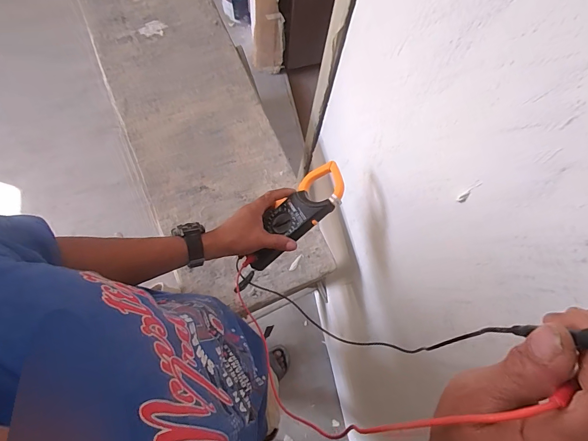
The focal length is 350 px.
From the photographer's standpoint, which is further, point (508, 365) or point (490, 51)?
point (490, 51)

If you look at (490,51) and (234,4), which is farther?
(234,4)

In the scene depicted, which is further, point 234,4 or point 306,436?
point 234,4

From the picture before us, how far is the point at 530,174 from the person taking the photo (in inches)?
11.61

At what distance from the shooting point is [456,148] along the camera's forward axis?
38.4cm

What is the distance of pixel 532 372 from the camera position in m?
0.168

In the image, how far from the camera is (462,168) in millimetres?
383

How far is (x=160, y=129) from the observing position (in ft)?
2.902

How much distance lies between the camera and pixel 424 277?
20.45 inches

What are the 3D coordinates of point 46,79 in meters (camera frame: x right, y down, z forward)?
(-1.280, -0.730, 1.806)

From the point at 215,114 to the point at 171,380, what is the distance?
0.745 metres

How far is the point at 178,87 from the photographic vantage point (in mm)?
924

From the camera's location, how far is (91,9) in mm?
984

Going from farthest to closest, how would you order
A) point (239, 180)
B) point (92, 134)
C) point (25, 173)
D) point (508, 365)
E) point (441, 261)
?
point (92, 134) → point (25, 173) → point (239, 180) → point (441, 261) → point (508, 365)

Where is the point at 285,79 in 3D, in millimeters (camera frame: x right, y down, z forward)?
(-46, -781, 1945)

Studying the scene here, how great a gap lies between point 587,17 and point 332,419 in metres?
1.526

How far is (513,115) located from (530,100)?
1.9 centimetres

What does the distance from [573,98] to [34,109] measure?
2.135m

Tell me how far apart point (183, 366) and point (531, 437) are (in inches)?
10.59

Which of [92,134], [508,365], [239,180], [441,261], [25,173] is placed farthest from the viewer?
[92,134]

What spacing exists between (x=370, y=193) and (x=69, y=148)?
164.1cm

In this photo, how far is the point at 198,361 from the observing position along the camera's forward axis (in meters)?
0.367

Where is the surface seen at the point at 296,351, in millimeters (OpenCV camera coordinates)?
(11, 556, 1484)
